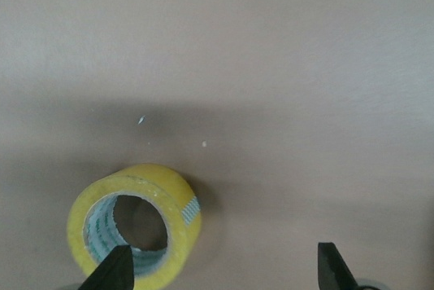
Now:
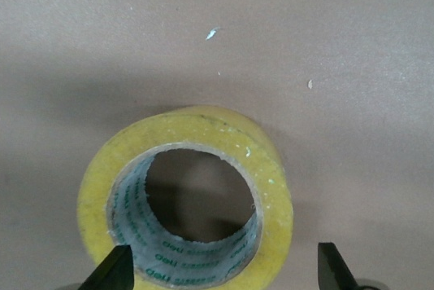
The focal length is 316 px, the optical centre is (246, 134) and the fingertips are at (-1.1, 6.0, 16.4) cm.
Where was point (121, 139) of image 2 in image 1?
[86, 193]
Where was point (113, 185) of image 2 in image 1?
[85, 219]
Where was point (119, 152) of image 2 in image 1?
[86, 200]
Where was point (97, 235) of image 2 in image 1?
[79, 249]
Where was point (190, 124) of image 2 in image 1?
[122, 181]
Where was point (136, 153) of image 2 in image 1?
[95, 200]
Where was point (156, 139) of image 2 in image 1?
[105, 191]
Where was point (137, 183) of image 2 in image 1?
[106, 216]
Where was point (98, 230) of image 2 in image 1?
[80, 246]
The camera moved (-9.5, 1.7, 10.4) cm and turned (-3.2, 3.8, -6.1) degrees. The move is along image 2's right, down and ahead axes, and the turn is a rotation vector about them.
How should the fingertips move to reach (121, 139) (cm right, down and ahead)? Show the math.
In image 1: (86, 193)
Lens distortion: small
Corrected for the turn = (86, 193) rotated by (3.2, -3.8, 6.1) degrees = (55, 158)
Disparity in x = 55 − 121 = -66 px
Pixels from centre = 55 − 246 = -191 px
Depth = (focal length × move right − pixels from centre × move ahead) ÷ disparity = (316 × (-9.5) − (-191) × 10.4) ÷ (-66) = (-3002 − (-1986.4)) ÷ (-66) = -1015.6 ÷ (-66) = 15.4 cm
Right of the camera = (x − centre x) × depth ÷ focal length = (121 − 246) × 15.4 ÷ 316 = -6.1 cm
Down from the camera = (y − centre y) × depth ÷ focal length = (139 − 134) × 15.4 ÷ 316 = 0.2 cm
Offset = (right, down, depth) − fingertips = (-6.1, 0.2, 15.4) − (-1.1, 6.0, 16.4) = (-5.0, -5.8, -1.0) cm
If I closed now, would that point be between the fingertips? no
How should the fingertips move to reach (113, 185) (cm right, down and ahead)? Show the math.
In image 1: (85, 219)
Lens distortion: small
Corrected for the turn = (85, 219) rotated by (3.2, -3.8, 6.1) degrees = (52, 184)
Disparity in x = 52 − 113 = -61 px
Pixels from centre = 52 − 246 = -194 px
Depth = (focal length × move right − pixels from centre × move ahead) ÷ disparity = (316 × (-9.5) − (-194) × 10.4) ÷ (-61) = (-3002 − (-2017.6)) ÷ (-61) = -984.4 ÷ (-61) = 16.1 cm
Right of the camera = (x − centre x) × depth ÷ focal length = (113 − 246) × 16.1 ÷ 316 = -6.8 cm
Down from the camera = (y − centre y) × depth ÷ focal length = (185 − 134) × 16.1 ÷ 316 = 2.6 cm
Offset = (right, down, depth) − fingertips = (-6.8, 2.6, 16.1) − (-1.1, 6.0, 16.4) = (-5.7, -3.4, -0.3) cm
If I closed now, would that point be between the fingertips? no
